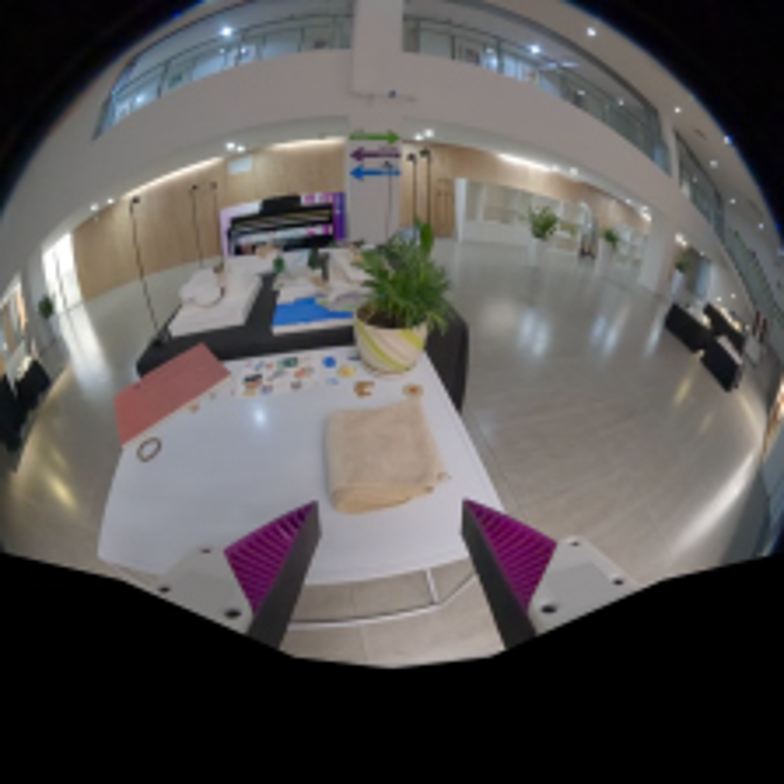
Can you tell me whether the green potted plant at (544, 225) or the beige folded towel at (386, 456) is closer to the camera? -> beige folded towel
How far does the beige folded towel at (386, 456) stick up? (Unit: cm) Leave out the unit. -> 3.5
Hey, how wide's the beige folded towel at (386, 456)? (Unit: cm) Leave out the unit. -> 19.0
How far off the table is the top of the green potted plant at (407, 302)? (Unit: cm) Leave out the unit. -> 31.5
